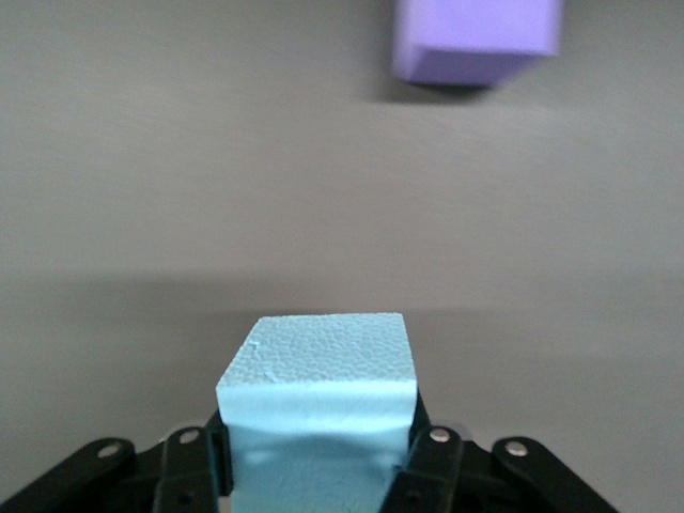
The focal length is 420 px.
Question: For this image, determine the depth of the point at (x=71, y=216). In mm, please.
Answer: 255 mm.

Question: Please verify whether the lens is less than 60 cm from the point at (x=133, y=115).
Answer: Yep.

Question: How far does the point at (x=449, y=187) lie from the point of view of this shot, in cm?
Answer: Depth: 25.9 cm.

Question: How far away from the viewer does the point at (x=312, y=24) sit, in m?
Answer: The point at (x=312, y=24) sits about 0.241 m away.

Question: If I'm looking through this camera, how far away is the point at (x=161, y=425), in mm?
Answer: The depth is 278 mm.

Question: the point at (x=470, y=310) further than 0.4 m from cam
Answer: Nope.

